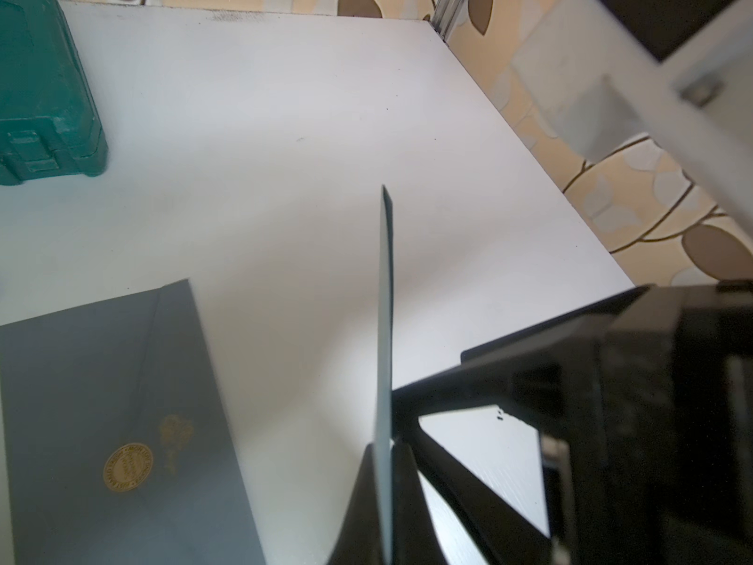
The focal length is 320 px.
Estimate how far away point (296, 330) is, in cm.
26.8
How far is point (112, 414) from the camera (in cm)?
20.5
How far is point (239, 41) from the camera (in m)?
0.40
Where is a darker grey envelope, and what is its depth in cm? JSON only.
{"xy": [105, 367], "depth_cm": 21.4}
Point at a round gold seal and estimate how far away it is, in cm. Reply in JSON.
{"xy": [127, 467], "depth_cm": 19.7}
